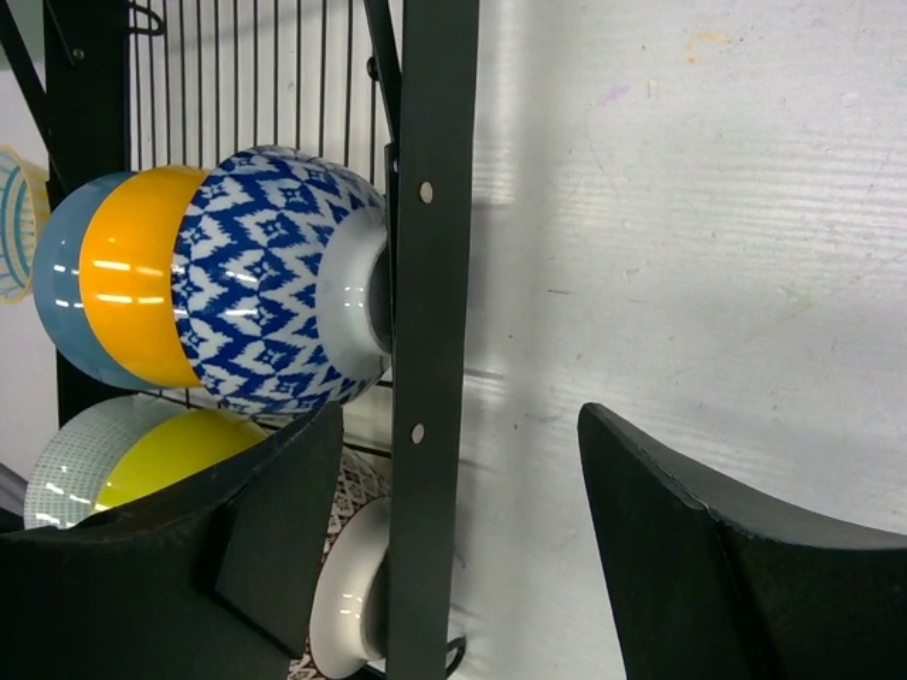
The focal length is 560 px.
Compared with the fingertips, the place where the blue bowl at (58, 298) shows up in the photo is higher.
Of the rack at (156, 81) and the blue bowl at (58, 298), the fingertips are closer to the blue bowl.
